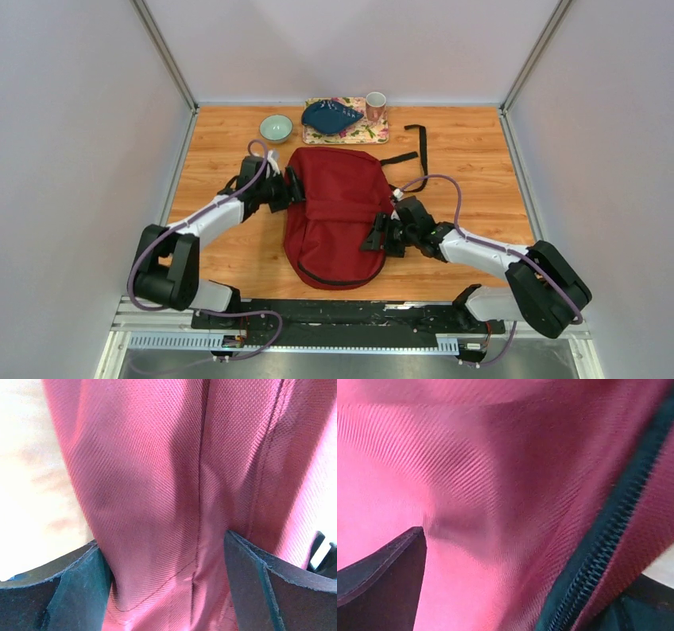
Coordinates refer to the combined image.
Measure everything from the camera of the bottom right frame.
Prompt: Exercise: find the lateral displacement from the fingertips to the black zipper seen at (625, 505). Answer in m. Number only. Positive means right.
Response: +0.045

